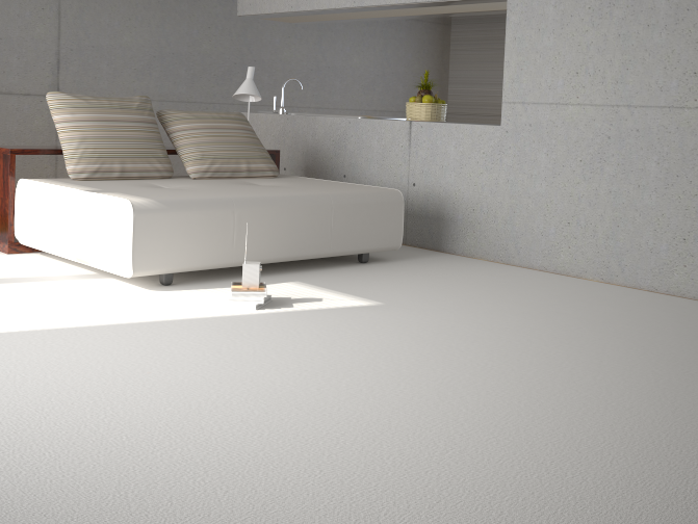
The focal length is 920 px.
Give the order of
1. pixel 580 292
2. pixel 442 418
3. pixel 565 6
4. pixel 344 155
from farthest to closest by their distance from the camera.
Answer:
pixel 344 155
pixel 565 6
pixel 580 292
pixel 442 418

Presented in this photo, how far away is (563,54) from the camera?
243 inches

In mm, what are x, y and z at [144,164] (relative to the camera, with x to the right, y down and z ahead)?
(-1450, -695, 6612)

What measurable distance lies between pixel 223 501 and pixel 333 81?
8.98m

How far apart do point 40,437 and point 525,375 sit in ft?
6.22

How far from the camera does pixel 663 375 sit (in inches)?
154

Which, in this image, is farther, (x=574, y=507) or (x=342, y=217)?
(x=342, y=217)

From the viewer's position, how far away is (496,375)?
3855 mm

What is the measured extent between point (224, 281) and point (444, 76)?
7.46 meters

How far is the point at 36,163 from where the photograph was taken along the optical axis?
891 cm

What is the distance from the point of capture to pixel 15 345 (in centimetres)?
413

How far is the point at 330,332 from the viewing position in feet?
14.8

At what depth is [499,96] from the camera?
1180cm

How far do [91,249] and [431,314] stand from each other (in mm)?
2080

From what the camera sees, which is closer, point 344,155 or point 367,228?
point 367,228

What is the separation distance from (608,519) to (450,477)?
0.48 metres

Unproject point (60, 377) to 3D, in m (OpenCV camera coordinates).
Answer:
(-1.10, 0.44, 3.68)

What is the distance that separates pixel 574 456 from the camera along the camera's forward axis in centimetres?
297

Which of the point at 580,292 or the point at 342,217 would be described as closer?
the point at 580,292

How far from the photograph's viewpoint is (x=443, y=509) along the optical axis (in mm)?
2569

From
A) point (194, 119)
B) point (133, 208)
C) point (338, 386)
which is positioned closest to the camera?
point (338, 386)

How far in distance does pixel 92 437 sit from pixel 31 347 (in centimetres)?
119

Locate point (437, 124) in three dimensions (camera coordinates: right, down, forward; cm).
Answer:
(69, -108, 713)
